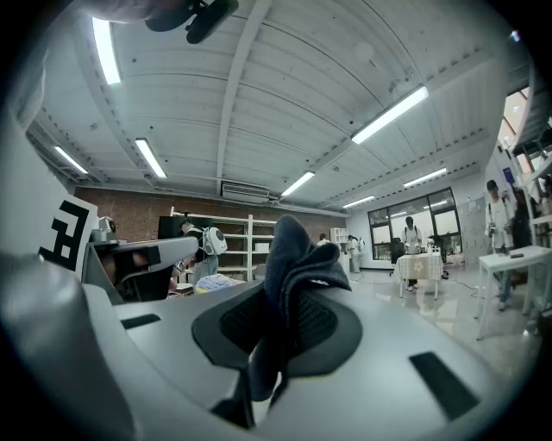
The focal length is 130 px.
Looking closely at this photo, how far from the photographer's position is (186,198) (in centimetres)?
338.1

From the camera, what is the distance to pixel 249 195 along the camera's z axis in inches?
140.61

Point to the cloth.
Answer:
[293, 258]

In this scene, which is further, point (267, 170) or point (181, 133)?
point (267, 170)

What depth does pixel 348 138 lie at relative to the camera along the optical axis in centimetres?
191.0

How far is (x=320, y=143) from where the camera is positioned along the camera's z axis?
212.3 centimetres

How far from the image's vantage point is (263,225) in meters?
4.086

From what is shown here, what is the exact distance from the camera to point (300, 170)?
9.760 ft

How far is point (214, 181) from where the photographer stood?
3.271 metres

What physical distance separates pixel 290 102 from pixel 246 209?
127.83 inches

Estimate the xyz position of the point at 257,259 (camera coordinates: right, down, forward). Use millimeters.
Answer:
(-681, 1326, 3866)

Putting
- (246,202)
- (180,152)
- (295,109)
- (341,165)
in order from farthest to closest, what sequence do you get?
(246,202) → (341,165) → (180,152) → (295,109)

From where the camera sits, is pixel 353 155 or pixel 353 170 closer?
pixel 353 155

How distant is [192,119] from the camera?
146.2cm

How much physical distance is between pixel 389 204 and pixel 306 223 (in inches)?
137.63

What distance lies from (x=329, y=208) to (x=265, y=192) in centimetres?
324.0

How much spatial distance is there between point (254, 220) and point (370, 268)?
5.261 meters

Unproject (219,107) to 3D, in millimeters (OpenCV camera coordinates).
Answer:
(-811, -1475, 1367)
